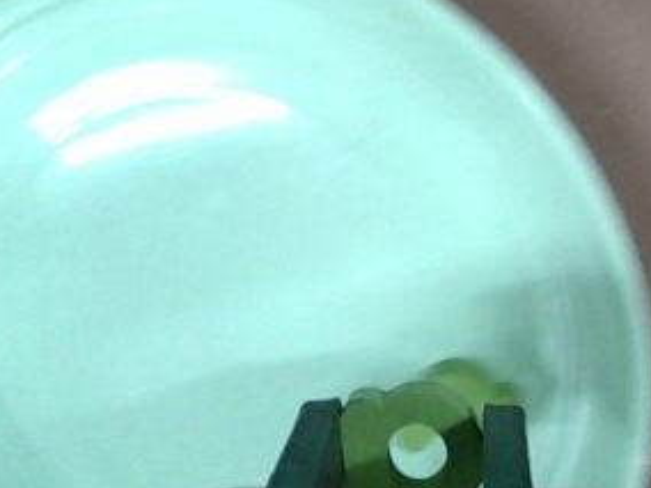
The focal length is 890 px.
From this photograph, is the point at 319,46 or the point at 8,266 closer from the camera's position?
the point at 319,46

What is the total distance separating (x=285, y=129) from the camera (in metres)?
0.200

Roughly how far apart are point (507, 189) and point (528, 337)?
35 mm

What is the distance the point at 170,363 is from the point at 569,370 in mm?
95

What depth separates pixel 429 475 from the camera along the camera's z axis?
0.164m

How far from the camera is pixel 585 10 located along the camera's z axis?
18.0cm

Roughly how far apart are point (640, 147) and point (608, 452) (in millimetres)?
66

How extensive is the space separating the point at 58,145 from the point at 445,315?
3.82 inches

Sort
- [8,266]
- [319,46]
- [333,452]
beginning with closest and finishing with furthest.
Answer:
[333,452] → [319,46] → [8,266]

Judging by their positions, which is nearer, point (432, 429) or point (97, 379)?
point (432, 429)

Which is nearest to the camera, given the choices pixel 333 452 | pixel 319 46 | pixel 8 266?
pixel 333 452

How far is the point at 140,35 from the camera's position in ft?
0.655

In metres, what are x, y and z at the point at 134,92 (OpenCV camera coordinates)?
(-0.042, -0.034, 0.206)

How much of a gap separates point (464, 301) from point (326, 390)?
4.0cm

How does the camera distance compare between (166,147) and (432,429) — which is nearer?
(432,429)

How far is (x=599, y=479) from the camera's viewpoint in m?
0.189

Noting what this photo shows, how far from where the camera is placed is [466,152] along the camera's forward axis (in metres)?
0.188

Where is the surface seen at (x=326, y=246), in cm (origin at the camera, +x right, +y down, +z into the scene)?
(0.1, 0.0, 20.6)

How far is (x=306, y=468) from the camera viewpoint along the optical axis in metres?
0.142

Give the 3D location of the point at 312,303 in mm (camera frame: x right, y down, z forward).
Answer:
(-2, 13, 211)

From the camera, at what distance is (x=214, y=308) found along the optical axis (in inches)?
8.57

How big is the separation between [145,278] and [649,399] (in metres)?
0.118

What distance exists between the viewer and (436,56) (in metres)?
0.176
